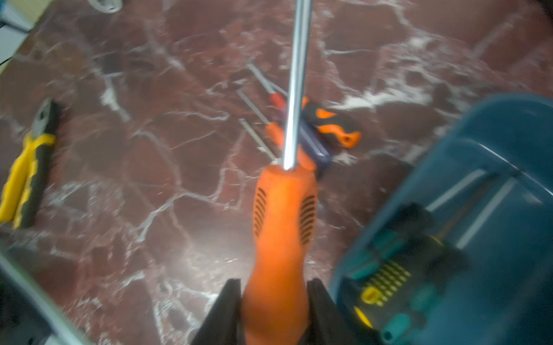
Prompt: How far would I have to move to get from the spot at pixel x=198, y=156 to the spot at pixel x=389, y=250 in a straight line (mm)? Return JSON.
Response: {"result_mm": 236}

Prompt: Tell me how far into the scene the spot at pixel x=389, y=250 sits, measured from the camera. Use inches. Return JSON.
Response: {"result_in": 7.6}

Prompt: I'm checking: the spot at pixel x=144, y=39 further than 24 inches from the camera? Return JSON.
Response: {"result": false}

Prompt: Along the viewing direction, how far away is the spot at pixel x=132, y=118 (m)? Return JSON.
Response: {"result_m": 0.289}

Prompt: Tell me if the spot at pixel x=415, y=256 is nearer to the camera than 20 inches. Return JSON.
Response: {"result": true}

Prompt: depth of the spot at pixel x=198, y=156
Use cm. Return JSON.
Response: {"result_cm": 26.6}

